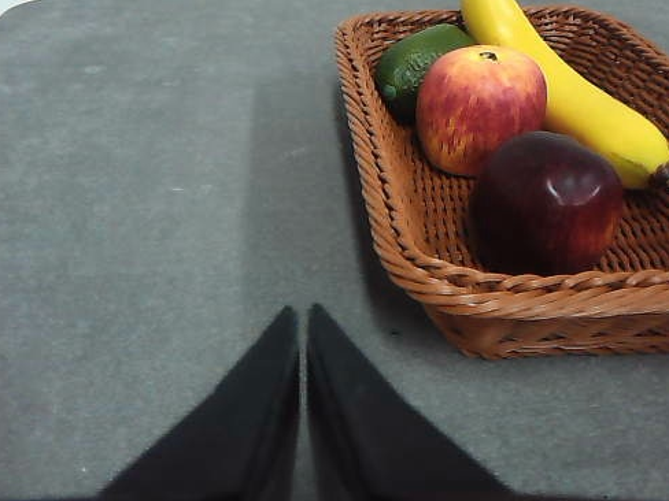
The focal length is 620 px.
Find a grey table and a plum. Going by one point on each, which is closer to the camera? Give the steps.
Grey table: at (103, 201), depth ≈ 36.1 cm
Plum: at (547, 201), depth ≈ 25.7 cm
Compare the depths: 25.7 < 36.1
Closer to the camera: plum
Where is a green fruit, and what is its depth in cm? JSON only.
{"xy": [417, 63], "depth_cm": 38.4}
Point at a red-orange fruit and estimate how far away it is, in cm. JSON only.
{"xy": [481, 107], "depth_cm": 32.0}
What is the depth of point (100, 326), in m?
0.28
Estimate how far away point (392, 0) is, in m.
0.68
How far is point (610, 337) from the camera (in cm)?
24.6
